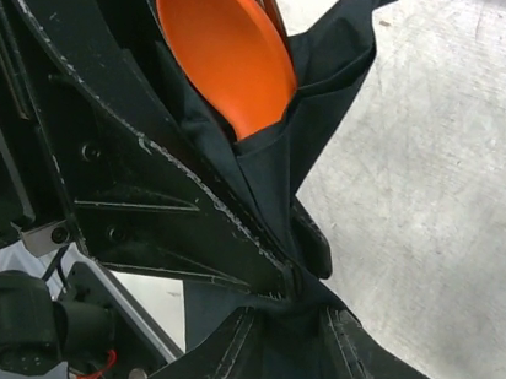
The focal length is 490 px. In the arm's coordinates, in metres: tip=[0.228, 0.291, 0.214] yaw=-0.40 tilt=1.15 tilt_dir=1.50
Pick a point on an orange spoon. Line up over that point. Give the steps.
Orange spoon: pixel (224, 39)
Spot straight below the gripper: (473, 323)
Gap right in the image ≈ 0.022 m, after correcting for the viewing angle (in raw pixels, the point is left of the landing spot)
Gap up in the image ≈ 0.055 m
Image right, in the arm's axes = (cos(yaw), sin(yaw)) = (cos(-0.40), sin(-0.40)) = (0.921, -0.389)
Image up, in the arm's axes = (-sin(yaw), cos(yaw)) = (0.389, 0.921)
Move = gap right × image right + gap up × image up = 0.022 × (0.921, -0.389) + 0.055 × (0.389, 0.921) = (0.042, 0.042) m
New position = tip + move = (0.228, 0.291) + (0.042, 0.042) = (0.270, 0.333) m
Length of the move = √(0.042² + 0.042²) = 0.059 m
Lined up before the move (within 0.02 m)? 0.059 ≥ 0.02, so no
